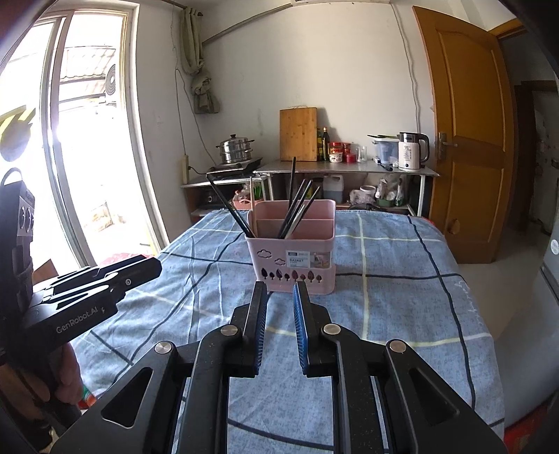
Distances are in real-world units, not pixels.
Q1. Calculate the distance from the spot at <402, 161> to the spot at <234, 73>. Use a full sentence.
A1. The real-world distance between the spot at <402, 161> and the spot at <234, 73> is approximately 1.542 m.

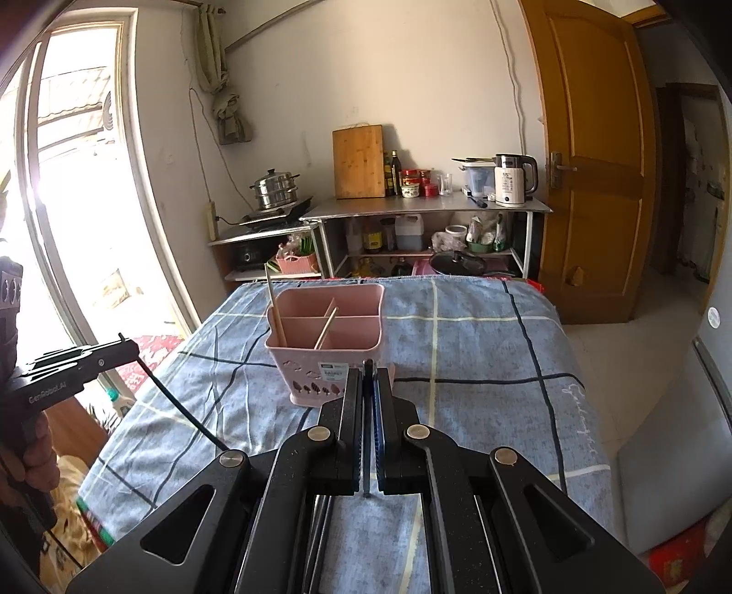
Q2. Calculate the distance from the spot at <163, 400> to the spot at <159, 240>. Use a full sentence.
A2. The real-world distance between the spot at <163, 400> and the spot at <159, 240> is approximately 1.214 m.

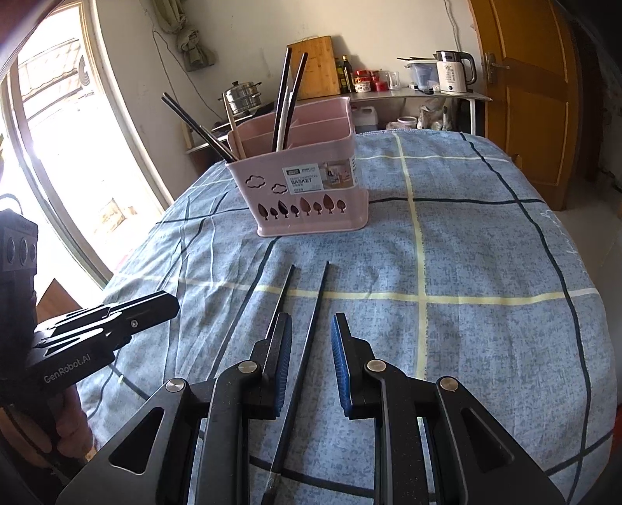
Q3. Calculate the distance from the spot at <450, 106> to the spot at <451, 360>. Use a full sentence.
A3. The real-world distance between the spot at <450, 106> and the spot at <451, 360> is approximately 1.575 m.

